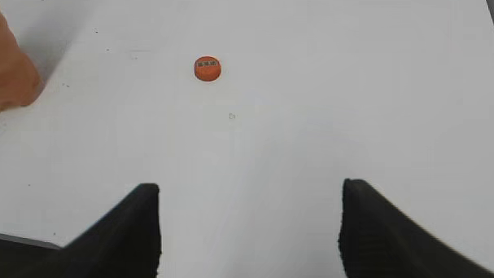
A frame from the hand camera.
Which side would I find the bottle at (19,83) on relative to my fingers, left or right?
left
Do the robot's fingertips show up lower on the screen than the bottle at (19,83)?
yes
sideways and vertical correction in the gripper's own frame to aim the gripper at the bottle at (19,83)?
8.6 inches left, then 1.8 inches down
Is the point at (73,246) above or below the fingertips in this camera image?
below
